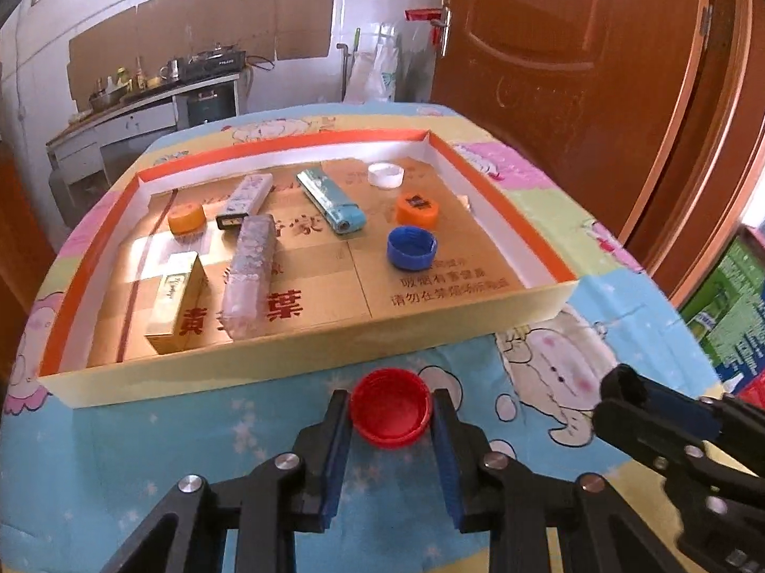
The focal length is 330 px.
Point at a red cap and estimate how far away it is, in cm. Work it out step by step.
Pixel: (391, 415)
Endpoints: (390, 367), (390, 449)
Apparent size = 449 - 367 = 82 px
True size ≈ 3.1 cm
Distance from the camera = focal length * true size / apparent size = 330 * 3.1 / 82 = 12.5 cm
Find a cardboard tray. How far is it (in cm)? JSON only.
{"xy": [310, 364], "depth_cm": 14.0}
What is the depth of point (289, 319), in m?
0.164
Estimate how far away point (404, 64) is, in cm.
139.7
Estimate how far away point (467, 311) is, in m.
0.145
